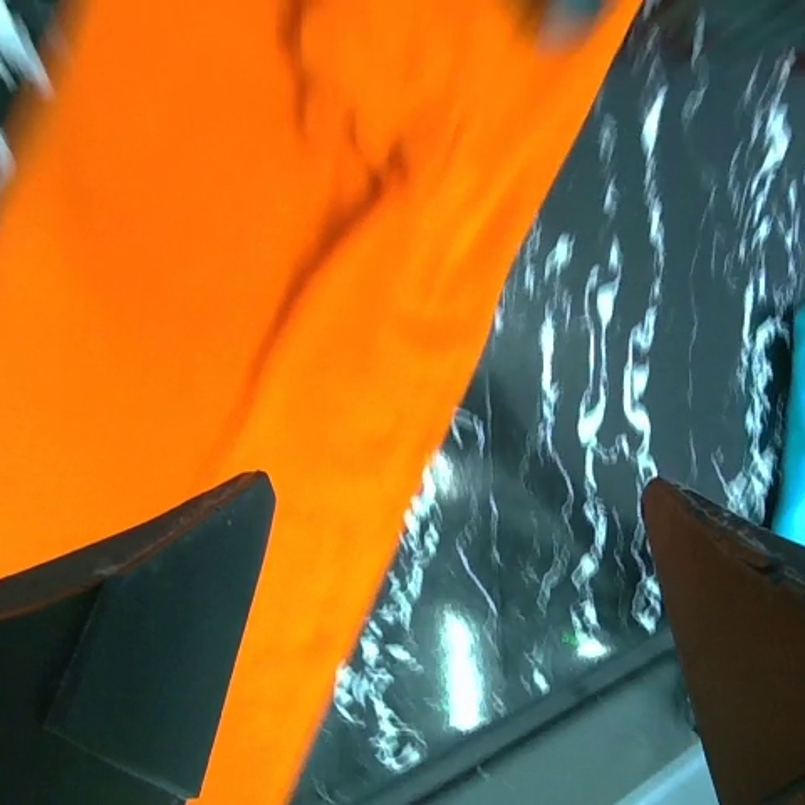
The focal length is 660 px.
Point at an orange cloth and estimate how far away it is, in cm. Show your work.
Pixel: (270, 202)
Opposite edges: (1, 219), (451, 417)
Size in the image = √((451 - 1)² + (417 - 219)²) = 492 px
Real size ≈ 21.0 cm
Depth = focal length × real size / size in the image = 660 × 21.0 / 492 = 28.2 cm
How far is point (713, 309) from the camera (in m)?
0.45
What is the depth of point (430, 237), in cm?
29.7
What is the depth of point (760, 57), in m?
0.42
